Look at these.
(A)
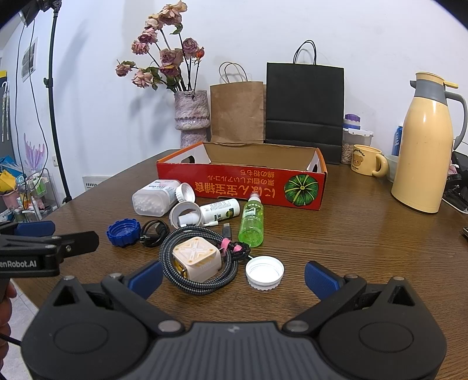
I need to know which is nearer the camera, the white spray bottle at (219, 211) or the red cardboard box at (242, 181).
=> the white spray bottle
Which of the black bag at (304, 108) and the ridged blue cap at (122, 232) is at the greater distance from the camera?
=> the black bag
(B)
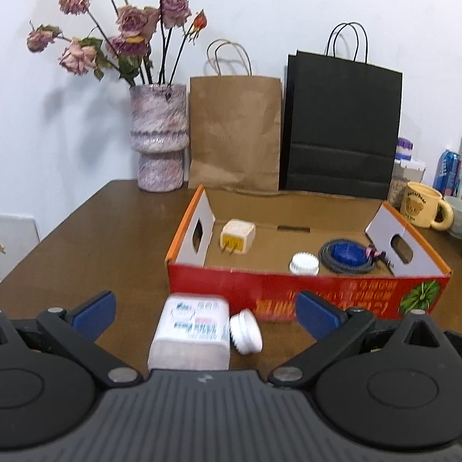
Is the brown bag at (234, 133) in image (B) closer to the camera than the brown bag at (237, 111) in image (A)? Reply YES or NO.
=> YES
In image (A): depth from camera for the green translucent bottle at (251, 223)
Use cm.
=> 28.0 cm
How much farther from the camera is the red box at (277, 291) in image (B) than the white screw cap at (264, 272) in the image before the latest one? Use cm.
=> 3.8 cm
